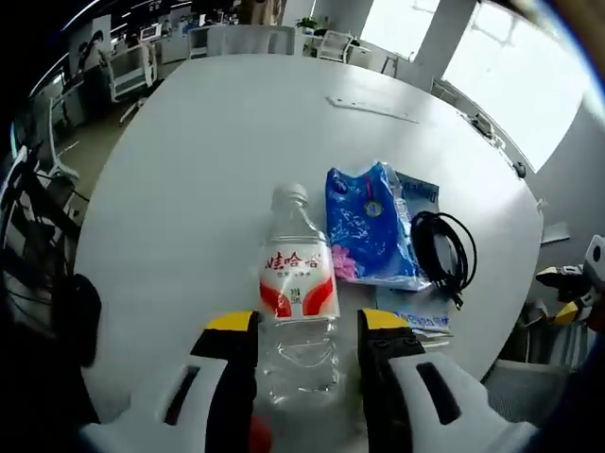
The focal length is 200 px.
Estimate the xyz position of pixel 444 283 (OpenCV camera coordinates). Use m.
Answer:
(0.138, 0.059, 0.161)

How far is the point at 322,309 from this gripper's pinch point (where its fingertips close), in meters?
0.020

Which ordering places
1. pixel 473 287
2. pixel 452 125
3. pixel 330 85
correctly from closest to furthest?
pixel 473 287 < pixel 330 85 < pixel 452 125

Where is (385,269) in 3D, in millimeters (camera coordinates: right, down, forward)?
(63, 36, 152)

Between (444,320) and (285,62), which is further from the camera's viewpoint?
(285,62)

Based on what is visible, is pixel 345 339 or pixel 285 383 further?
pixel 345 339

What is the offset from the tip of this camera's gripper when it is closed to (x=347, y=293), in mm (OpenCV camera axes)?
(38, 11, 47)

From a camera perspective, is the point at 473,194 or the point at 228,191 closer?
the point at 228,191

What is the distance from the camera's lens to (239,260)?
167mm

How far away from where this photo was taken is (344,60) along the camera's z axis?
2369 mm

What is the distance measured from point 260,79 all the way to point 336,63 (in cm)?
54.0

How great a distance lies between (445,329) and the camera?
0.146 m

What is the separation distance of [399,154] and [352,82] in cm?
40.3

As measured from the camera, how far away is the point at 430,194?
0.243 meters

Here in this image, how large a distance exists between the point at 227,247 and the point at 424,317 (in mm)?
202

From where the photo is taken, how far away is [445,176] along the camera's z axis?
332 mm

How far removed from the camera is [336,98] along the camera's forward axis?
1.318 feet

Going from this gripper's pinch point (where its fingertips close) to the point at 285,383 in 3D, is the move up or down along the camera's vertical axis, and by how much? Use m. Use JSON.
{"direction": "down", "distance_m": 0.074}

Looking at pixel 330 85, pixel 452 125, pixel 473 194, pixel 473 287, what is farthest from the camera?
pixel 452 125

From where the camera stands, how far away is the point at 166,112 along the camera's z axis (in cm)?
27.0

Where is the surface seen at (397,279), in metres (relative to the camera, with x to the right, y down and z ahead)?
(0.070, 0.043, 0.142)

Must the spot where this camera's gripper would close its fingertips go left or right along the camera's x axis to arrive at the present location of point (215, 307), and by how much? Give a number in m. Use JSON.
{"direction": "left", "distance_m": 0.074}

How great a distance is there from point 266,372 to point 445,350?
0.192 metres

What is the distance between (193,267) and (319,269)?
4.47 inches

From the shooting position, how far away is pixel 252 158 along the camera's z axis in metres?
0.237

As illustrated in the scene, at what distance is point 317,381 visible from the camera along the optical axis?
0.406 feet

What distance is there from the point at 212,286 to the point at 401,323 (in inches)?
5.64
